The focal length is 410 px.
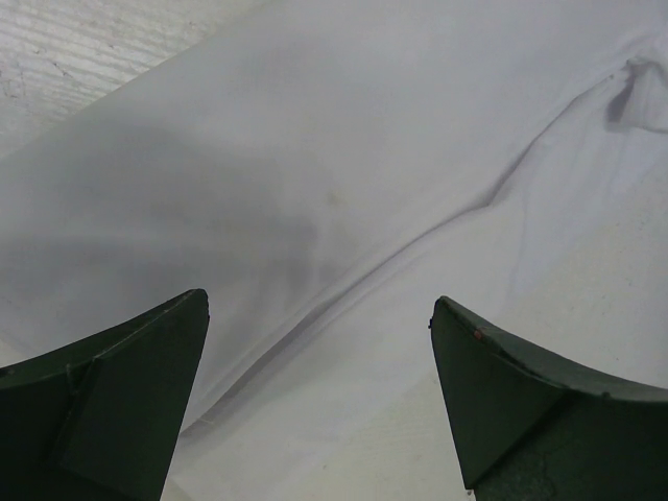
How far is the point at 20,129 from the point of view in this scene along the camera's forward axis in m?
0.144

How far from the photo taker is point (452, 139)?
23.2 centimetres

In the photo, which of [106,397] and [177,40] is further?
[177,40]

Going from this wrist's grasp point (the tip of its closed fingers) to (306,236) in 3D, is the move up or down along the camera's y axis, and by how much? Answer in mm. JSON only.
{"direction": "up", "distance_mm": 27}

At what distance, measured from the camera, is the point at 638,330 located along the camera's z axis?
1.303 ft

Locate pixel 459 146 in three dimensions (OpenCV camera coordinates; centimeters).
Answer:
(7.4, -6.3, 23.6)

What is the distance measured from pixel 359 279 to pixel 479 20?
0.154 meters

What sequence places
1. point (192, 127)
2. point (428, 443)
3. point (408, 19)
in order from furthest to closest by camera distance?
1. point (428, 443)
2. point (408, 19)
3. point (192, 127)

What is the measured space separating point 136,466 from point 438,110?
0.685ft

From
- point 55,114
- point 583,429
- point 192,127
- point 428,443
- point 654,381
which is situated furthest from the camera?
point 654,381

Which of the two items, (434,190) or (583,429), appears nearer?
(583,429)

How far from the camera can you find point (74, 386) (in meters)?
0.074

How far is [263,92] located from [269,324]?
111 millimetres

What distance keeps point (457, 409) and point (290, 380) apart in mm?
127

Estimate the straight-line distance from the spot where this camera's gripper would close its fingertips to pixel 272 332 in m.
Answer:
0.072

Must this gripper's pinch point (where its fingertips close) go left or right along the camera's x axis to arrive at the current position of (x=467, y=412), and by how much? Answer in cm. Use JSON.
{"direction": "right", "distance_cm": 4.1}

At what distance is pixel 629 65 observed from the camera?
285 mm

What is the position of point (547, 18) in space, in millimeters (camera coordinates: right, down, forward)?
(127, -140, 240)

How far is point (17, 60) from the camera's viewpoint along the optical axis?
13.9cm

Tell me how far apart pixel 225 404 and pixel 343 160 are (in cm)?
13.9

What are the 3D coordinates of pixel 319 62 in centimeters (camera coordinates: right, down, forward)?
(-0.5, -8.8, 18.6)

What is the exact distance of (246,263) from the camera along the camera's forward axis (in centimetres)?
19.6

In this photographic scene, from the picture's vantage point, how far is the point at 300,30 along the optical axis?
178mm

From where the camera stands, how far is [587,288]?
0.335m

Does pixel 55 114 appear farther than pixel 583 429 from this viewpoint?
Yes

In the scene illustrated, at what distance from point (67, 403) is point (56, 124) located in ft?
0.391

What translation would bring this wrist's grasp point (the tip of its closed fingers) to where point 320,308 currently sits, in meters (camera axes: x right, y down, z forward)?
(-0.001, 0.012, 0.073)
